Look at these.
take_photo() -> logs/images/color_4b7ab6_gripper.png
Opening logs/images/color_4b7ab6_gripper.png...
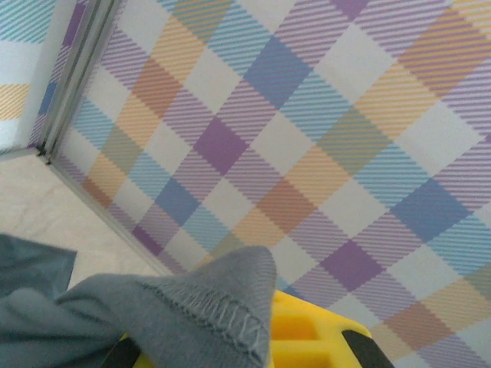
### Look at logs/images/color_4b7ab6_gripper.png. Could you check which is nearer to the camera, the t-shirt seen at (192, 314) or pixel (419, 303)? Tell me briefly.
The t-shirt seen at (192, 314).

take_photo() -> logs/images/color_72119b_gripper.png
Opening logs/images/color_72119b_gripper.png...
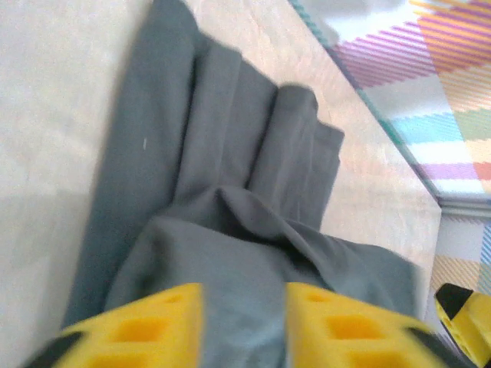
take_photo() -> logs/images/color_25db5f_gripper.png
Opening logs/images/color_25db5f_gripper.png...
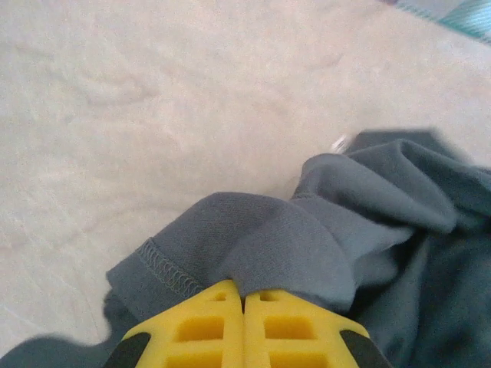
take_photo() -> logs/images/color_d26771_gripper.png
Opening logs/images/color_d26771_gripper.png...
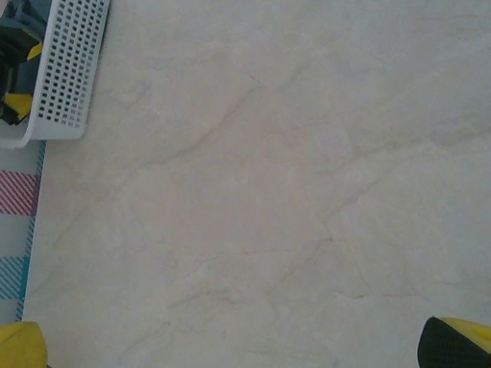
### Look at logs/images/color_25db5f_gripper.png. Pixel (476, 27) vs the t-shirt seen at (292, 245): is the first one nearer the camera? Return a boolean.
false

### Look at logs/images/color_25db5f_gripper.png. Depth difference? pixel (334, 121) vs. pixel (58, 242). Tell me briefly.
Looks like 11.3 cm.

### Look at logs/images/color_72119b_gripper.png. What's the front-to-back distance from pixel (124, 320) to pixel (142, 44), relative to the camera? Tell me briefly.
Looks like 10.6 cm.

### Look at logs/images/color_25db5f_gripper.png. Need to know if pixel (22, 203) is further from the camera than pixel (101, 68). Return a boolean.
false

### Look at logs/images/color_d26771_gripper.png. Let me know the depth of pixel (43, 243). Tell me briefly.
68.6 cm.

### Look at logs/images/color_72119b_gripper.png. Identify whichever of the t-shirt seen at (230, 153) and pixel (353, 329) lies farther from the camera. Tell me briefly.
I'd go with the t-shirt seen at (230, 153).

